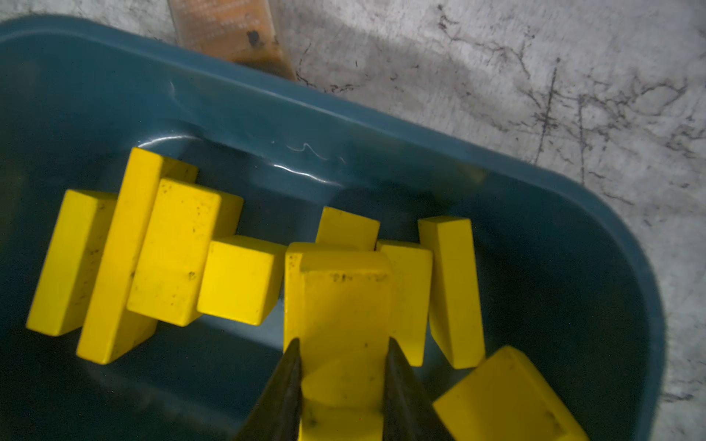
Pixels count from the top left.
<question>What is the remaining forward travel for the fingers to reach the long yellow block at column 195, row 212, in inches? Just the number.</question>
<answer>1.4</answer>
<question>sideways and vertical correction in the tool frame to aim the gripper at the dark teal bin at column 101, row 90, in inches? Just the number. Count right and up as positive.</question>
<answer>(-3.8, 3.3)</answer>
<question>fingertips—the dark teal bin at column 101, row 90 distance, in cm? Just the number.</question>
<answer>13.7</answer>
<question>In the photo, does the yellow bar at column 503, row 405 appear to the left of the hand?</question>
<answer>No.</answer>
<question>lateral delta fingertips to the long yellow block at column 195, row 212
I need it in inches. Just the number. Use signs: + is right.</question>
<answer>-2.6</answer>
